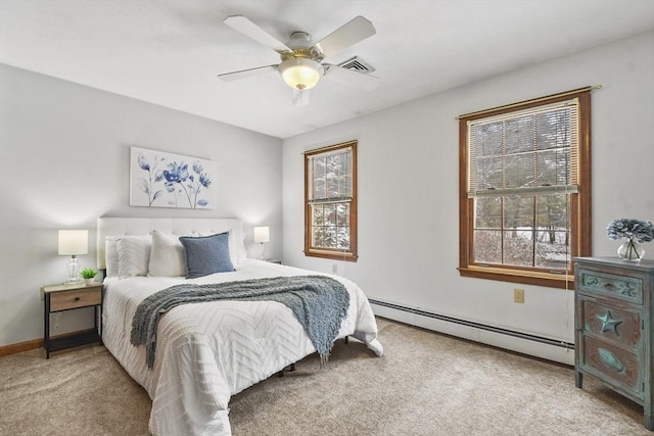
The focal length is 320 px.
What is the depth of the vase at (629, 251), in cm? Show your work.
Edges: (616, 251), (645, 251)
Actual span ≈ 18.4 cm
Apparent span = 645 - 616 = 29 px
Depth = focal length · actual span / apparent span = 320 · 18.4 / 29 = 203.0 cm
